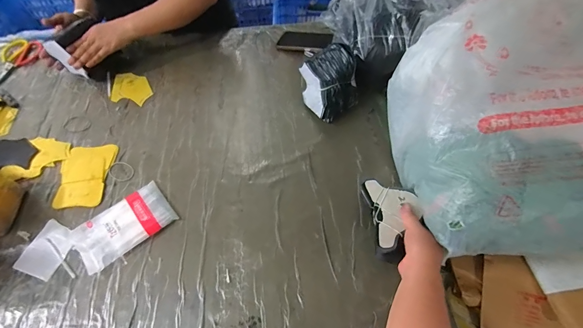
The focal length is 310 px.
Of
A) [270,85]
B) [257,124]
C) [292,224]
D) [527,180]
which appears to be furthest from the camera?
[270,85]

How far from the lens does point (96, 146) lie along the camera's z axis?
2.395 ft

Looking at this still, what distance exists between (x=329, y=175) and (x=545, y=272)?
15.80 inches

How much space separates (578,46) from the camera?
1.376ft

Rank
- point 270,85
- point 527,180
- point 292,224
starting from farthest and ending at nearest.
point 270,85 > point 292,224 > point 527,180

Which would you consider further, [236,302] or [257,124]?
[257,124]

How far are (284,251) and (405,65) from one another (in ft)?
1.29

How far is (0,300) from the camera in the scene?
0.54 meters

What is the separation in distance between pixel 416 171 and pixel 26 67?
1061 millimetres

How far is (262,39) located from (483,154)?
71.3cm

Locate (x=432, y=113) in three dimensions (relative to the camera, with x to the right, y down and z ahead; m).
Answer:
(0.212, -0.076, 0.462)

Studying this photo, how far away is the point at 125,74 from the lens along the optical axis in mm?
854

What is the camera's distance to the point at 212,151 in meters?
0.72

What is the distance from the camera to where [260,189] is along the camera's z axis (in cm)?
66.0

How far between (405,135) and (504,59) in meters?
0.17

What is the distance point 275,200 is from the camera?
2.102ft

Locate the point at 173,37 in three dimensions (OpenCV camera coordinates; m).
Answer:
(-0.353, -0.377, 0.917)

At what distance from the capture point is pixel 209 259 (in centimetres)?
57.8

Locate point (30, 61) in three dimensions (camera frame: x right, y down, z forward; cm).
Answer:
(-74.5, -29.2, 87.5)

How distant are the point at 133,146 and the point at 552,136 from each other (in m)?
0.79

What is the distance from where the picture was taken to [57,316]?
52.7 centimetres

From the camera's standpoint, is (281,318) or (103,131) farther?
(103,131)

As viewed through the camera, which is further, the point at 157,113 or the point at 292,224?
the point at 157,113
